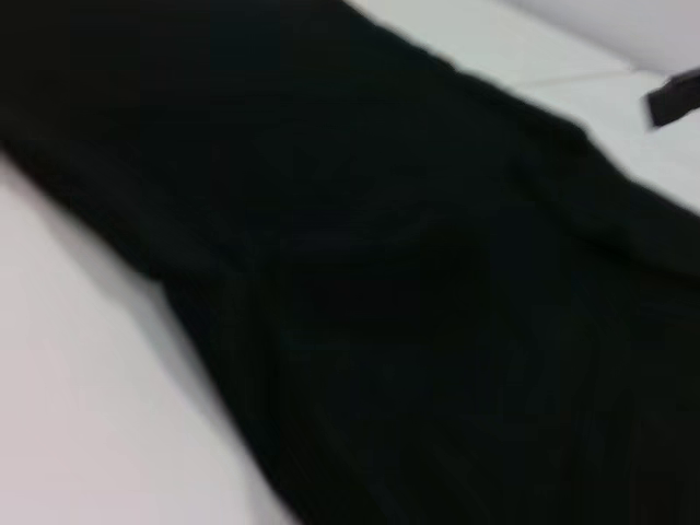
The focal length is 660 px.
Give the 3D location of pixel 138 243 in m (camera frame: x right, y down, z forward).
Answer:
(-0.101, -0.011, 0.333)

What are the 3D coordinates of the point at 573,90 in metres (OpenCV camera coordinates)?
(0.252, -0.192, 0.733)

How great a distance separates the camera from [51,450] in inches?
9.38

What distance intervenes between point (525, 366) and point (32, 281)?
0.771 ft

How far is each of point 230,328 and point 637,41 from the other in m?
0.817

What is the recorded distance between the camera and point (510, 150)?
54.1 centimetres

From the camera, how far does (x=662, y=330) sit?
0.389 meters

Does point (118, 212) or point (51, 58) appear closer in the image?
point (118, 212)

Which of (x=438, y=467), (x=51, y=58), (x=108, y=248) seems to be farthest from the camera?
(x=51, y=58)

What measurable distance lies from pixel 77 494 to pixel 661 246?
0.398m

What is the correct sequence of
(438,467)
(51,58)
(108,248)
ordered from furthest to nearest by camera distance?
1. (51,58)
2. (108,248)
3. (438,467)

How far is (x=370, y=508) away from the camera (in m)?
0.241

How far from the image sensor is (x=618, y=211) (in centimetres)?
49.0

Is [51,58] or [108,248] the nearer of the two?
[108,248]

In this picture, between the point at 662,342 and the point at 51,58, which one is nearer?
the point at 662,342

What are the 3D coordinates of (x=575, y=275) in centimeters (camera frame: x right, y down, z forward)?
(14.4, 0.5, 41.3)

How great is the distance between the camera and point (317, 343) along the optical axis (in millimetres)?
303

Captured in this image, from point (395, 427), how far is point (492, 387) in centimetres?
6.0

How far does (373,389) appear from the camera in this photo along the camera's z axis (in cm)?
28.9

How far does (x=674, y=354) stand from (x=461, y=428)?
0.526ft

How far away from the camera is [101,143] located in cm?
40.1

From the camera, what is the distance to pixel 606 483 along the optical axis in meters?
0.281

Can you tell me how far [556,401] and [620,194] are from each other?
25.6 cm
